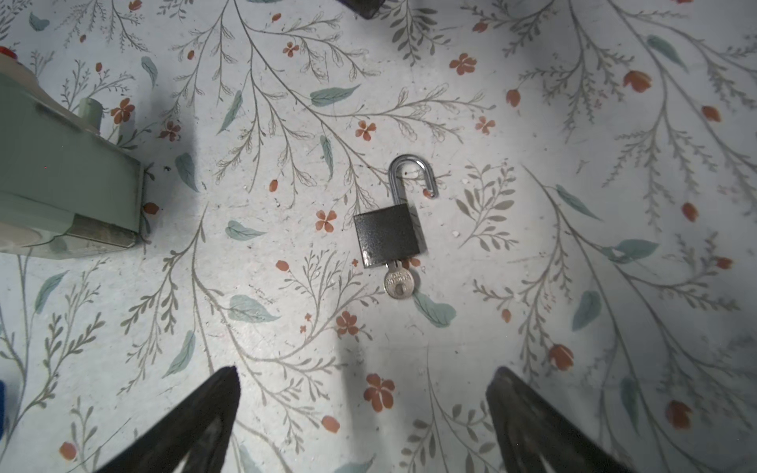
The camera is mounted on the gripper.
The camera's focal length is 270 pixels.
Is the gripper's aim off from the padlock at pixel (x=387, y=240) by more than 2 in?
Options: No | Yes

No

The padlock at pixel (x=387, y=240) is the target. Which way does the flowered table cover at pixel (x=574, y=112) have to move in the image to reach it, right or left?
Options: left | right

left

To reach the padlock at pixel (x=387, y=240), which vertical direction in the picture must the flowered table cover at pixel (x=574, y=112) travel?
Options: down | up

down

